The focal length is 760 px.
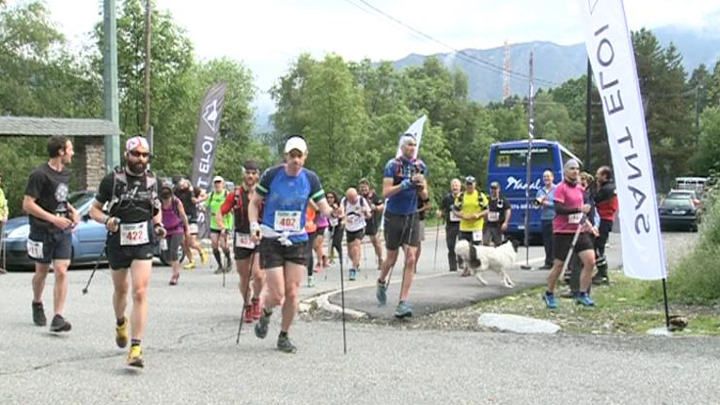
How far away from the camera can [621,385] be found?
598 centimetres

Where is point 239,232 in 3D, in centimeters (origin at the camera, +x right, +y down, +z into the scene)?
(-134, 33, 841)

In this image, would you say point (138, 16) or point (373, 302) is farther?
point (138, 16)

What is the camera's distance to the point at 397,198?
8790 mm

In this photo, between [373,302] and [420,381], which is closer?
[420,381]

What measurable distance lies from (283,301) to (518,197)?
1979 cm

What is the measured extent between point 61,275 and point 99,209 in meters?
1.43

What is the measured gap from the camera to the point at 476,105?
73.3 m

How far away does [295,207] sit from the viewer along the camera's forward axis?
7080mm

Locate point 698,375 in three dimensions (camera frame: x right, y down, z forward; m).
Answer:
(2.83, 1.44, 6.33)

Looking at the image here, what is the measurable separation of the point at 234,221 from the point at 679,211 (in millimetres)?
27215

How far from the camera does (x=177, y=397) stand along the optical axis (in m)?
5.37

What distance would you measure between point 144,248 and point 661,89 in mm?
80371

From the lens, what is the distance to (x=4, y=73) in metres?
31.4

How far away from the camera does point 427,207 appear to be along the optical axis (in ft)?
38.5

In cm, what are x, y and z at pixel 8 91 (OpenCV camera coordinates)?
(-1424, -449, 3068)

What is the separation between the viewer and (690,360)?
6.81 meters

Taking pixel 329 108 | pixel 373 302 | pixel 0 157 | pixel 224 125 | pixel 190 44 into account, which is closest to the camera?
pixel 373 302

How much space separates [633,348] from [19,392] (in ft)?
17.7

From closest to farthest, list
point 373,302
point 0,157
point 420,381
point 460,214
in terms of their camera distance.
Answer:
point 420,381
point 373,302
point 460,214
point 0,157

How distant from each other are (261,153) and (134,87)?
2645 centimetres

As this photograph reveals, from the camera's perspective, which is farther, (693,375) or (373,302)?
(373,302)

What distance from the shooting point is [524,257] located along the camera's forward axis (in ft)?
64.5
